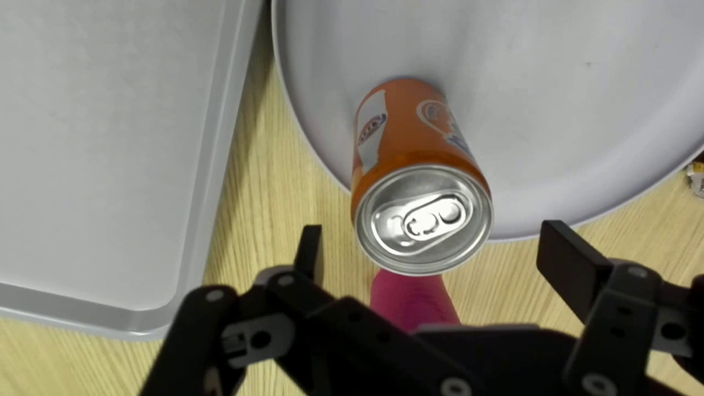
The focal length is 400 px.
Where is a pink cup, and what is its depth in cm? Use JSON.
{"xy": [412, 300], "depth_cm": 27.0}
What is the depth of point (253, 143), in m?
0.254
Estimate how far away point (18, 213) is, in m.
0.277
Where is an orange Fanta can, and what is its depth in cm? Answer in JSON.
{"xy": [406, 131], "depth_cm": 17.0}
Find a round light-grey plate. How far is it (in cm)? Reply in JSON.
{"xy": [560, 121], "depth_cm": 24.4}
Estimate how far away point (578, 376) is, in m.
0.071
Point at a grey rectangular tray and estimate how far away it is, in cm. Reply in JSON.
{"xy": [104, 137], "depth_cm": 24.8}
